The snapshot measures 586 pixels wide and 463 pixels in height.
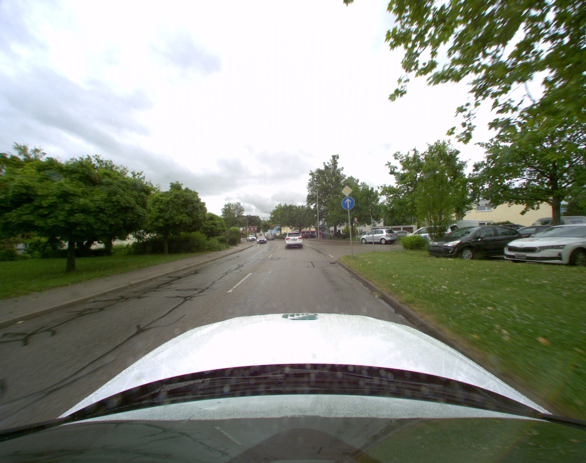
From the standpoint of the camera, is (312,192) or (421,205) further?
(312,192)

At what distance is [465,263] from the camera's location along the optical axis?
6.80 meters

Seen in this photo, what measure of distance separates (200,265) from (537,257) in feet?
45.5

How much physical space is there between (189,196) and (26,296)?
10440mm

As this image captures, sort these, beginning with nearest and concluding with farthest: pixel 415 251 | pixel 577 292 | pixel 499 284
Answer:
pixel 577 292, pixel 499 284, pixel 415 251

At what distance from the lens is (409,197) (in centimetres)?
2382

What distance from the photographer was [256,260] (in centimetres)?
1331

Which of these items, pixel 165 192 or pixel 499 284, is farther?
pixel 165 192

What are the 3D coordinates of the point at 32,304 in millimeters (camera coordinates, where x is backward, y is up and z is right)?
(-5287, -1770, -6380)

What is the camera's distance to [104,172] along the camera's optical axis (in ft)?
31.9

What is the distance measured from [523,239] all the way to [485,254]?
1.64 meters

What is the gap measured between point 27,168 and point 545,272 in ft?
60.5

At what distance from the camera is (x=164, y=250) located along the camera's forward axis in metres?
16.6

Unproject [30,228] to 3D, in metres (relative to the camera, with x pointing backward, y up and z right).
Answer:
(-8.15, 0.05, -9.93)

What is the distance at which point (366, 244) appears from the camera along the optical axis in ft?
76.3

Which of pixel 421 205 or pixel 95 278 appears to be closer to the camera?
pixel 95 278

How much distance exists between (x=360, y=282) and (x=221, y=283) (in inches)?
168

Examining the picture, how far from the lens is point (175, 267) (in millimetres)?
10998

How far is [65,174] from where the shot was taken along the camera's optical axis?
8542mm

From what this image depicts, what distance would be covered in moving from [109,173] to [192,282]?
6976mm

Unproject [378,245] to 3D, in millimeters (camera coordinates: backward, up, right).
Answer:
(-21546, -1476, 8006)

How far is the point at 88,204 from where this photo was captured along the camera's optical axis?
8.44 m

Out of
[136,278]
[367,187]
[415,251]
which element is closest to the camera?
[136,278]
